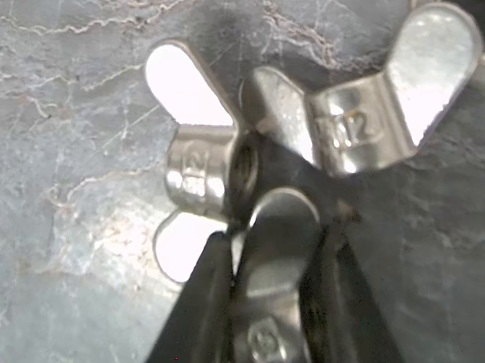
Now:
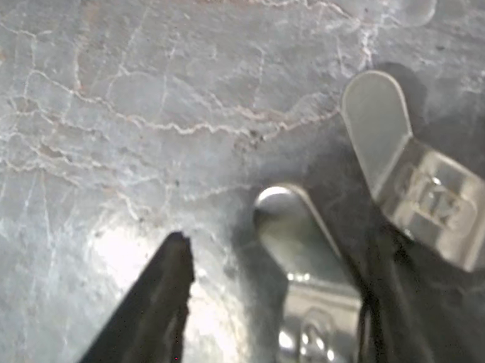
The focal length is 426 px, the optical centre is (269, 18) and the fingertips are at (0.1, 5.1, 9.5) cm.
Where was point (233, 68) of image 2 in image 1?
out of view
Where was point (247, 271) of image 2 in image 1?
[143, 140]
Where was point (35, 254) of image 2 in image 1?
out of view
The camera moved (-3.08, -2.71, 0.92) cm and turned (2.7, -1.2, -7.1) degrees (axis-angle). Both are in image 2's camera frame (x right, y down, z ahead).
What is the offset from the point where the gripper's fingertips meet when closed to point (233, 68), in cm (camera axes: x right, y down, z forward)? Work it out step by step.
Match in image 1: out of view, so can't triangulate
Depth by eye ≈ 11.8 cm
Right of the camera = (x - centre x) · depth / focal length = (233 - 269) · 11.8 / 426 = -1.0 cm
Down from the camera = (y - centre y) · depth / focal length = (68 - 18) · 11.8 / 426 = 1.4 cm
Offset = (right, down, depth) - fingertips = (-1.0, 1.4, 11.8) - (0.1, 5.1, 9.5) = (-1.1, -3.7, 2.3) cm
Between the fingers? no
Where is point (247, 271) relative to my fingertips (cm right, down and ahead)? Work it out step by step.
Match in image 1: (143, 140)
Lens distortion: small
Without the rotation = (143, 140) rotated by (-2.7, 1.2, 7.1) degrees = (136, 145)
Shift in y = 145 - 271 = -126 px
Pixels from centre = 145 - 18 = 127 px
Depth = (focal length · move down - pixels from centre · move ahead) / shift = (426 · (-2.71) - 127 · 0.92) / (-126) = (-1154.46 - 116.84) / (-126) = -1271.3 / (-126) = 10.1 cm
Right of the camera ≈ -0.5 cm
Down from the camera ≈ 5.6 cm
Offset = (right, down, depth) - fingertips = (-0.5, 5.6, 10.1) - (0.1, 5.1, 9.5) = (-0.6, 0.5, 0.6) cm
Between the fingers? yes
